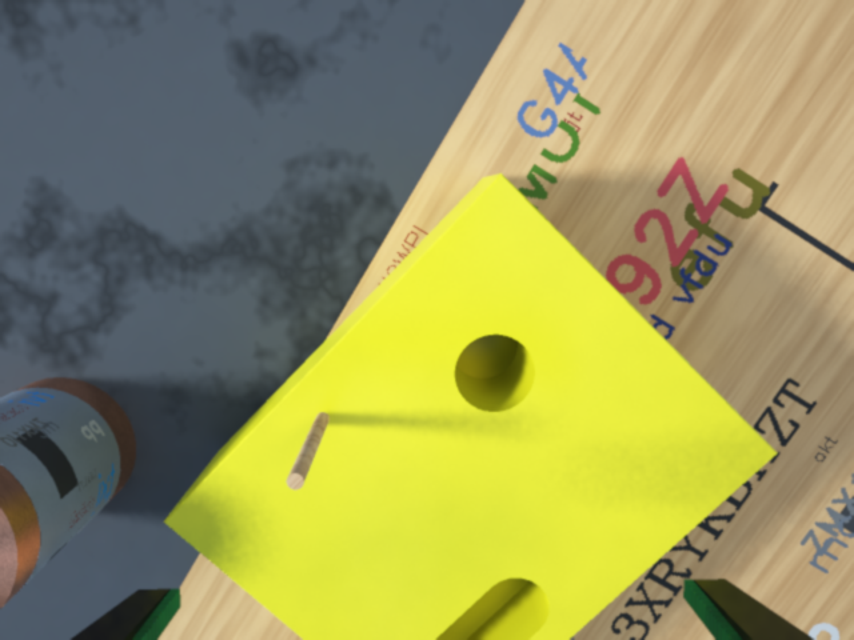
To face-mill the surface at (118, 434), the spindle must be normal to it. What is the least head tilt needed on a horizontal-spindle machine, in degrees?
0
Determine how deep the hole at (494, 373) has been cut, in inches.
1.5
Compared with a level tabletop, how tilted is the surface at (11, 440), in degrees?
90
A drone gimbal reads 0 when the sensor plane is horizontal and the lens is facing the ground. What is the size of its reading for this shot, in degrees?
11
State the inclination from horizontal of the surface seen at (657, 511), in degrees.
0
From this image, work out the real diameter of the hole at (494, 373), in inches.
1.0
